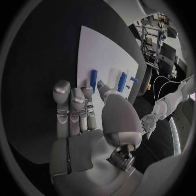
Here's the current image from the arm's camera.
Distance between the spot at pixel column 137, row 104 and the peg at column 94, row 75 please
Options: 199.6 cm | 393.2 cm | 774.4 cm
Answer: 199.6 cm
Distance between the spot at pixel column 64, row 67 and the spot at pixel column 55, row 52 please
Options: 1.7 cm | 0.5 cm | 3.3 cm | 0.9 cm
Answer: 3.3 cm
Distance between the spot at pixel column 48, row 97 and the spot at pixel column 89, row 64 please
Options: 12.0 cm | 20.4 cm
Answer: 12.0 cm
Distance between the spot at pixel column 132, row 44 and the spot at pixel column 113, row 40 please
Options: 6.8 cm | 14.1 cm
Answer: 14.1 cm
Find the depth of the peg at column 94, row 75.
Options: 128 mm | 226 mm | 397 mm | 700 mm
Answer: 128 mm
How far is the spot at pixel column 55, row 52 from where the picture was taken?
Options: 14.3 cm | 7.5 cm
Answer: 7.5 cm
